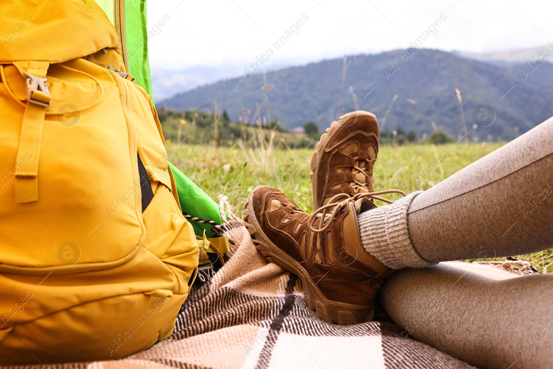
Is the knitted sock at (390,235) or the boot sole at (307,283) the nearer one?
Answer:
knitted sock
how wide the knitted sock at (390,235) is? Use mm. A rough figure will do.
Answer:
97
